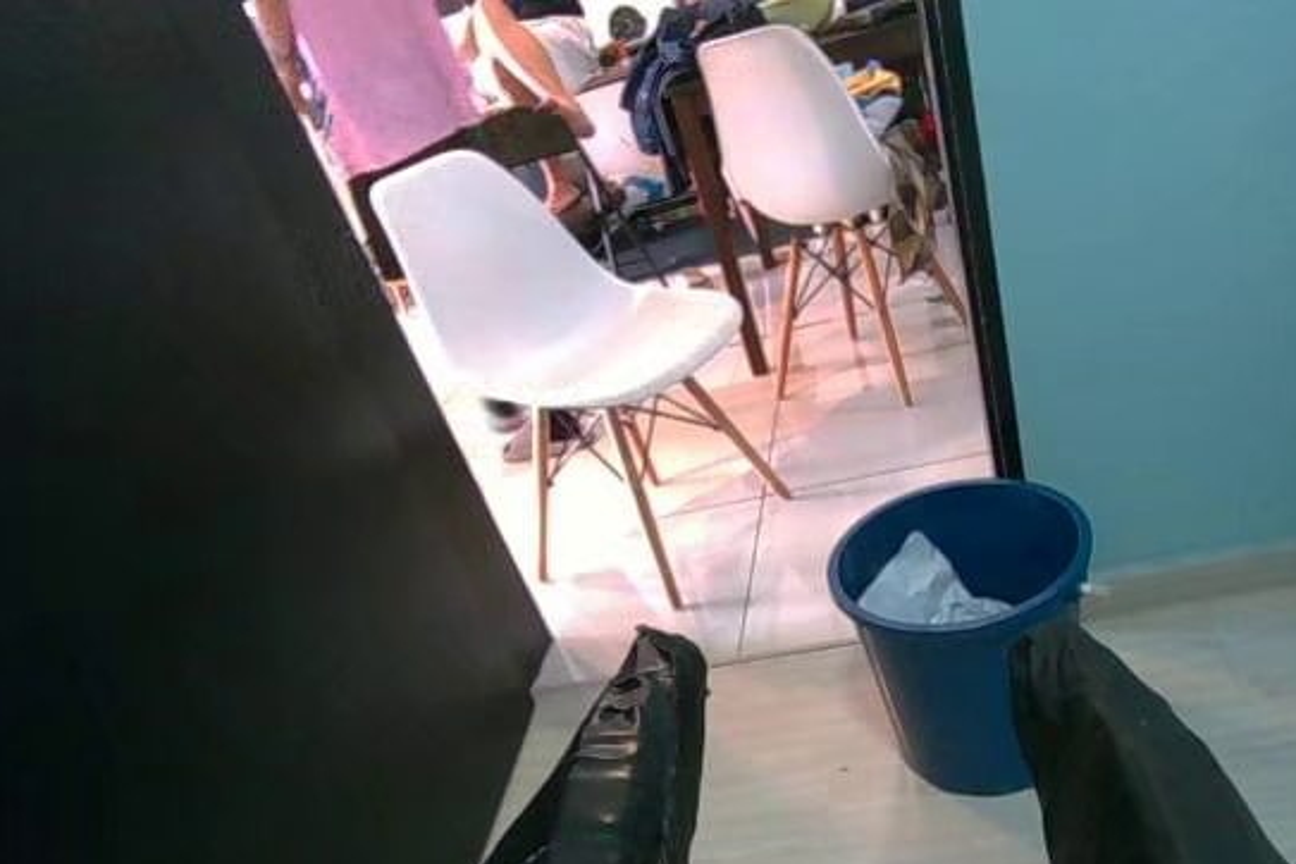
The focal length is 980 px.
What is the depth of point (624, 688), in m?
0.087
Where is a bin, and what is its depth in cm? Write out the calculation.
Location: (1008, 523)
Edge pixels: (907, 757), (981, 481)
Apparent size = √((981 − 907)² + (757 − 481)²) = 286 px
True size ≈ 33.3 cm
Distance from the camera = focal length × true size ÷ apparent size = 980 × 33.3 ÷ 286 = 114.1 cm
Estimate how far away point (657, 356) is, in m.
1.454
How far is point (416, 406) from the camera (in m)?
1.236
